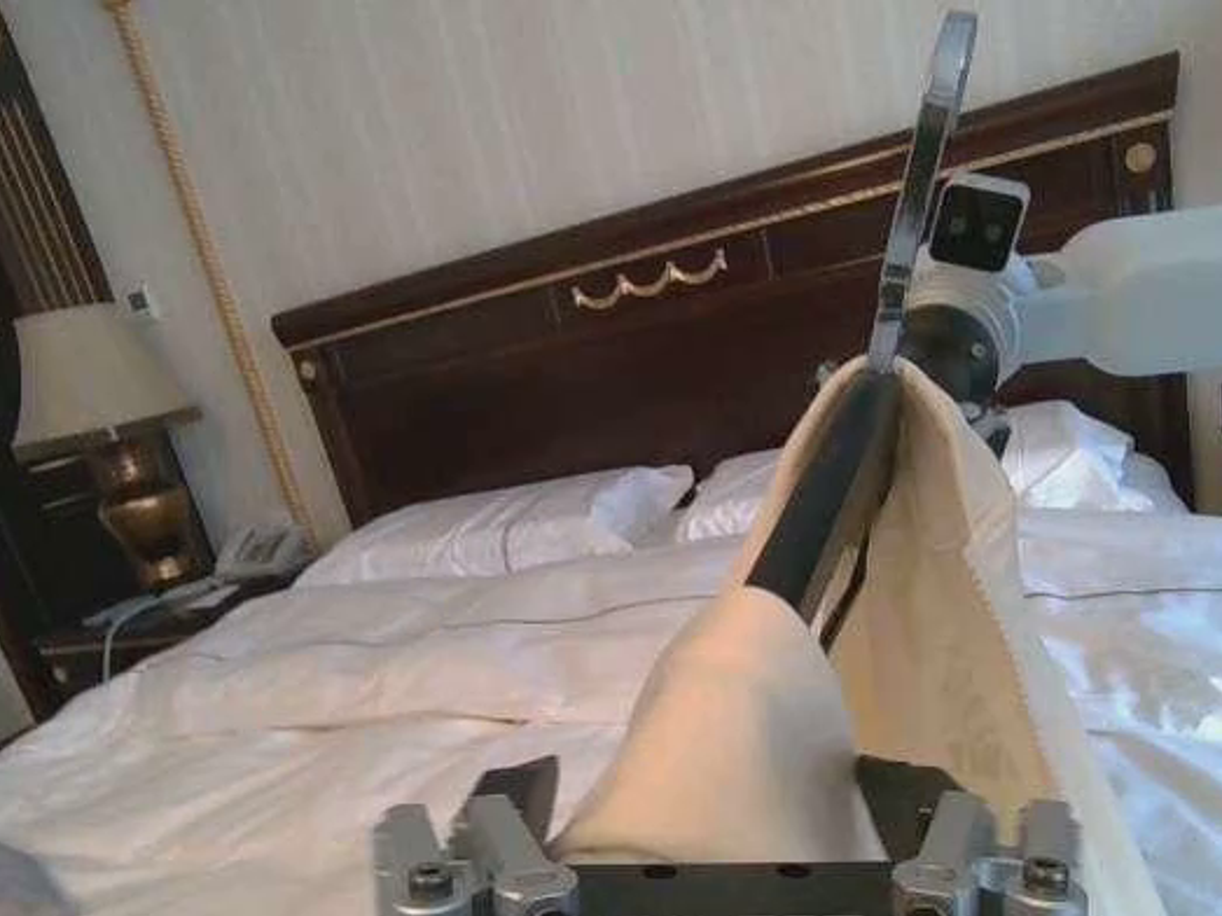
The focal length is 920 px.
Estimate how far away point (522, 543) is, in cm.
179.6
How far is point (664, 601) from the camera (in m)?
1.138
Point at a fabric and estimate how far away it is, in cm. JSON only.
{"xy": [538, 524], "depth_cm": 180.4}
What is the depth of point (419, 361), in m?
2.185
